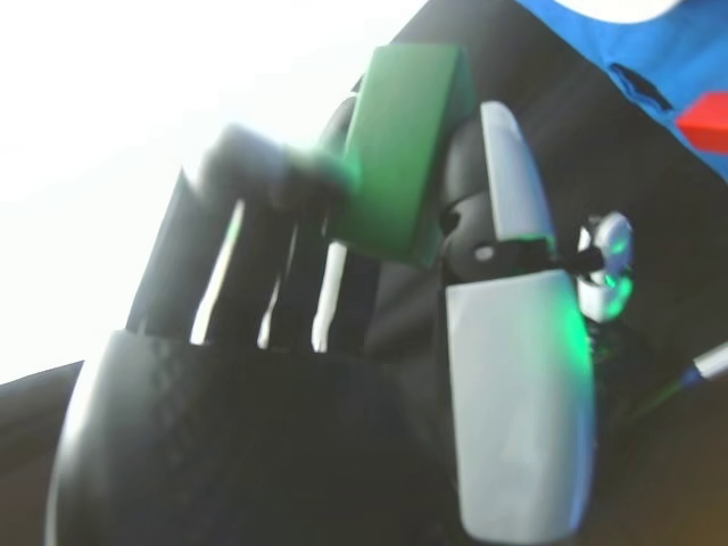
<question>which of the surface at 693,69 and the surface at 644,98 does the camera see from farther away
Answer in JSON.</question>
<answer>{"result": "surface at 644,98"}</answer>
<question>Guess how far the surface at 658,75 is from the lens. (in centimeters) Answer in JSON.</question>
<answer>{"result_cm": 28.0}</answer>
<question>What's the camera's distance to the surface at 660,100? (in centimeters) Answer in JSON.</question>
<answer>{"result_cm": 31.4}</answer>
<question>Give the depth of the surface at 402,283 relative to the camera. (in centimeters) Answer in JSON.</question>
<answer>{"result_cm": 76.9}</answer>
<question>how far away is the surface at 658,75 from the surface at 644,98
(in centimeters) Answer in JSON.</question>
<answer>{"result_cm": 4.3}</answer>
